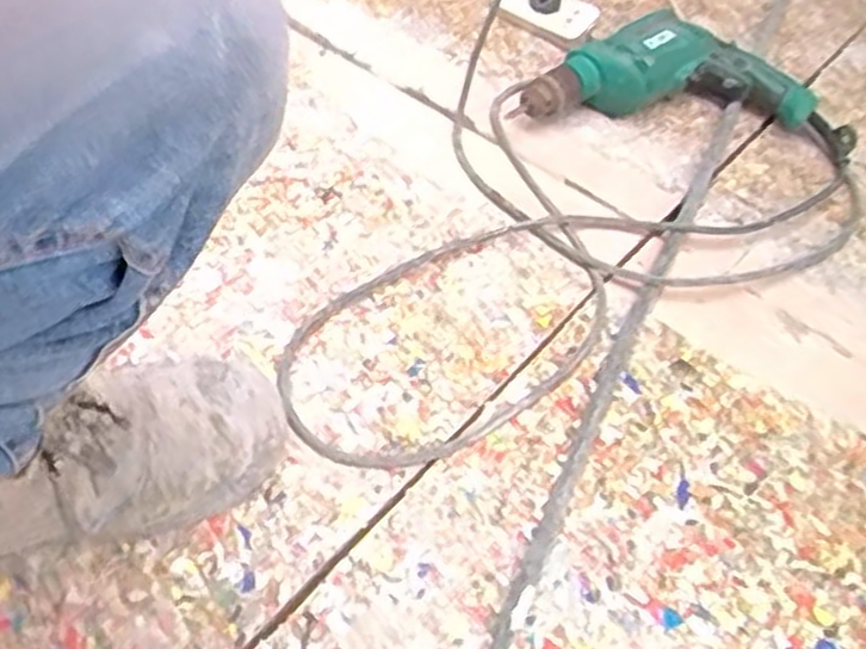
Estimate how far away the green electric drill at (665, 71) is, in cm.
91.2
